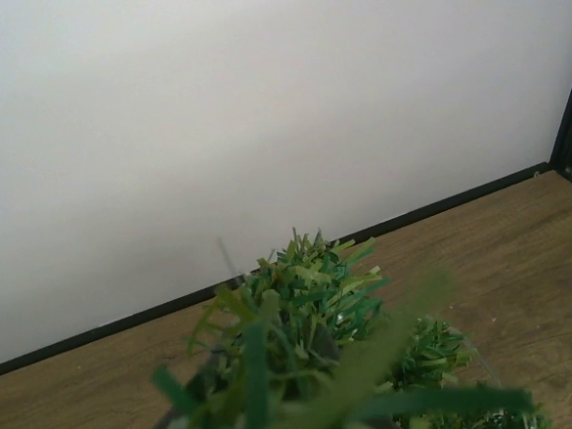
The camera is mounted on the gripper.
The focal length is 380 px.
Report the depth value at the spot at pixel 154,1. It's roughly 390 mm from the lens.
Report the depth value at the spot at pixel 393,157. It's roughly 615 mm from the lens.
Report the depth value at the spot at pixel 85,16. It's roughly 382 mm from the lens.
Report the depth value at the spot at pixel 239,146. It's roughly 526 mm from the lens.
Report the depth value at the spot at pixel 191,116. It's roughly 480 mm from the lens.
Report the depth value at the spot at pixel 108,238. It's roughly 569 mm from the lens.
